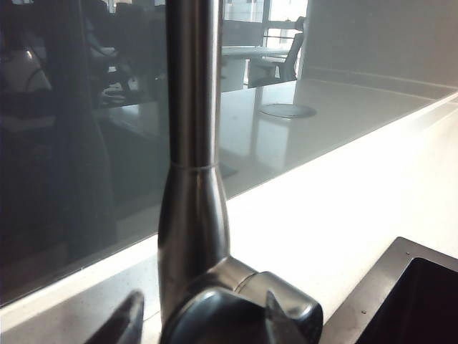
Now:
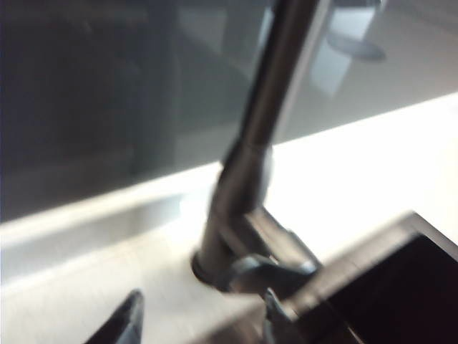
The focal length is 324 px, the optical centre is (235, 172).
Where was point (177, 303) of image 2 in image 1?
out of view
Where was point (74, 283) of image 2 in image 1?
out of view
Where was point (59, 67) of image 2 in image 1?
out of view
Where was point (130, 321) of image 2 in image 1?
on the gripper
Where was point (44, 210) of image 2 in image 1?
out of view
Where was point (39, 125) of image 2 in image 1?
out of view
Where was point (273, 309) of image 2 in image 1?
on the gripper
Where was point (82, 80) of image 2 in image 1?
out of view
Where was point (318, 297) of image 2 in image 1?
out of view
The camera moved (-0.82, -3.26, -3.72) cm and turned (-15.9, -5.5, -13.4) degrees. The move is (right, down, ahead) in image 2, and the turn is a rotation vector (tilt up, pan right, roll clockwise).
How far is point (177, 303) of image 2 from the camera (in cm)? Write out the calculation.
In image 1: out of view, so can't triangulate
Depth ≈ 26.0 cm
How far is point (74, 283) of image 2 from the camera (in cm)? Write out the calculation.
In image 1: out of view, so can't triangulate
Depth ≈ 25.6 cm
